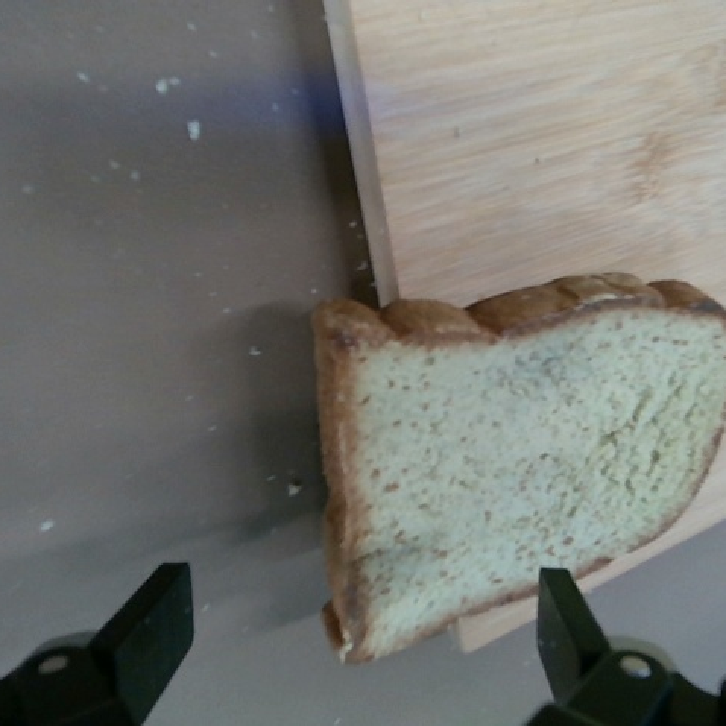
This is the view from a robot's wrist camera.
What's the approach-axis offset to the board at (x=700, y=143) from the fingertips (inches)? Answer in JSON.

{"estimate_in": 0.8}

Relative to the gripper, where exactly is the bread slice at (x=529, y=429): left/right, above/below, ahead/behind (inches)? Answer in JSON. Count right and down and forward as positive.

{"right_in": 1.8, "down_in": -1.6, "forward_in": 0.4}

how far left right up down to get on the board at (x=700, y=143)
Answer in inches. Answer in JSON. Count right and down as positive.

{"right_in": 3.8, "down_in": -4.9}

